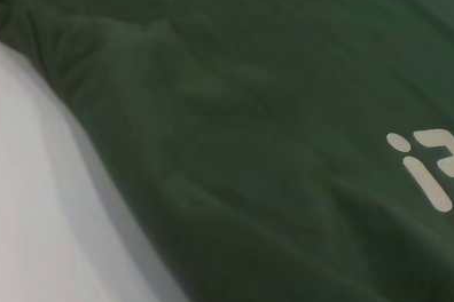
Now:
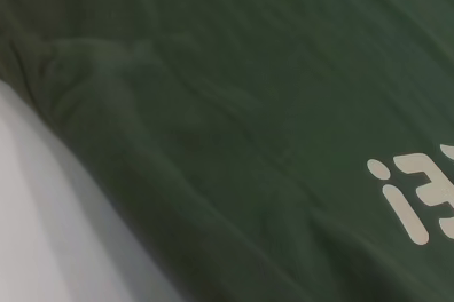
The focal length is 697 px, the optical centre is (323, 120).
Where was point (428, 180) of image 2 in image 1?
[449, 153]
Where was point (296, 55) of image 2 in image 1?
[311, 37]
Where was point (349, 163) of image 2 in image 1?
[368, 135]
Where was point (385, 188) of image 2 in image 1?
[406, 159]
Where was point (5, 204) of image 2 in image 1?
[22, 163]
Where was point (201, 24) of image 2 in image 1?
[215, 8]
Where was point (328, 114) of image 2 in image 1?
[345, 91]
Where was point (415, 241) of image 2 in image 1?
[438, 209]
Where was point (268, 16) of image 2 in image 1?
[282, 2]
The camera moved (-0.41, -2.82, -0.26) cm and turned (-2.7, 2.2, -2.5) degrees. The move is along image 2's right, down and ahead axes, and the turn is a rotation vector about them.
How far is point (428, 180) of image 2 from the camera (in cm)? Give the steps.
Same point in image 1: (449, 153)
Lens distortion: small
Without the rotation = (449, 153) rotated by (2.7, -2.2, 2.5) degrees = (421, 125)
Shift in y = 125 - 180 = -55 px
Pixels from centre = 125 - 120 = 5 px
Depth = (focal length · move down - pixels from centre · move ahead) / shift = (697 · (-2.82) - 5 · (-0.26)) / (-55) = (-1965.54 - (-1.3)) / (-55) = -1964.24 / (-55) = 35.7 cm
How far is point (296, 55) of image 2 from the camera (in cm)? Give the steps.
Same point in image 1: (311, 37)
Lens distortion: small
Without the rotation = (311, 37) rotated by (2.7, -2.2, 2.5) degrees = (288, 2)
Shift in y = 2 - 55 = -53 px
Pixels from centre = 2 - 120 = -118 px
Depth = (focal length · move down - pixels from centre · move ahead) / shift = (697 · (-2.82) - (-118) · (-0.26)) / (-53) = (-1965.54 - 30.68) / (-53) = -1996.22 / (-53) = 37.7 cm
